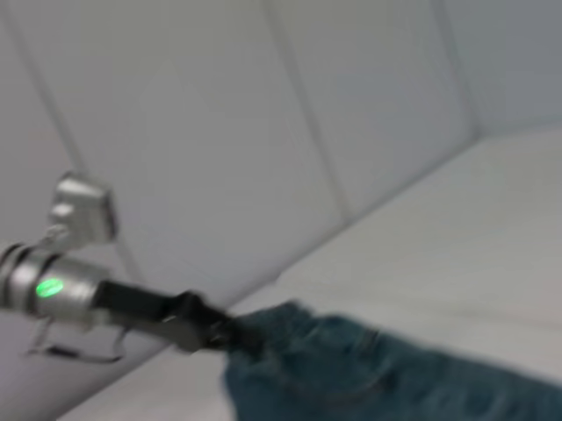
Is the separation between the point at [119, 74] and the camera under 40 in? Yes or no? Yes.
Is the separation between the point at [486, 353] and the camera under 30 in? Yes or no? Yes.
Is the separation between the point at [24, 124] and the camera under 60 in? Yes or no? Yes.
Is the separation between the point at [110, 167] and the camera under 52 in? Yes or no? Yes.
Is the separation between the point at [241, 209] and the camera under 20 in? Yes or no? No.
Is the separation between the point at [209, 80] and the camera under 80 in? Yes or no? Yes.
